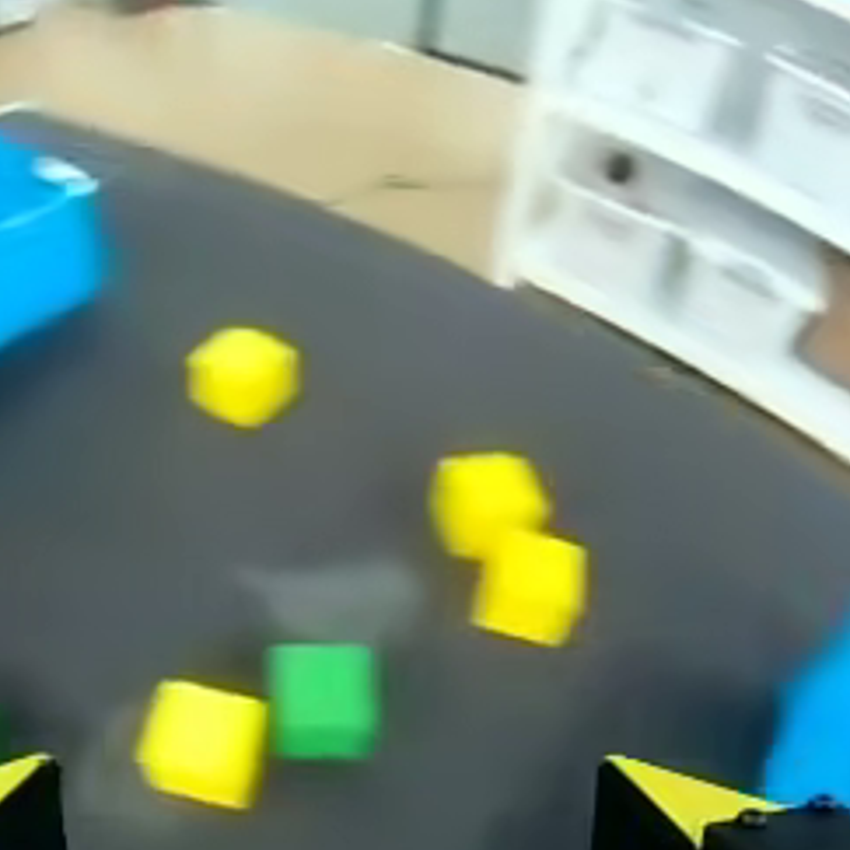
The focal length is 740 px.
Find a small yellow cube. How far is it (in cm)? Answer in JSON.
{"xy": [529, 596], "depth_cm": 27.1}
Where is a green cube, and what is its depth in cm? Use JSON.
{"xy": [320, 683], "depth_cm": 23.7}
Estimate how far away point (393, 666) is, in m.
0.277
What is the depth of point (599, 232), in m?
1.389
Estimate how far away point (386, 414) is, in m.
0.362
